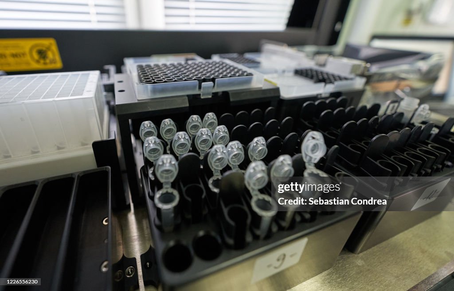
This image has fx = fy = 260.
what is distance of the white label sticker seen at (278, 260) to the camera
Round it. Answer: approximately 4 in
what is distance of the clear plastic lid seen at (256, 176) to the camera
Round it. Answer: approximately 4 in
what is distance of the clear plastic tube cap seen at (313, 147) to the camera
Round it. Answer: approximately 5 in
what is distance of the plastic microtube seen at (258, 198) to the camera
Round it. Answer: approximately 4 in
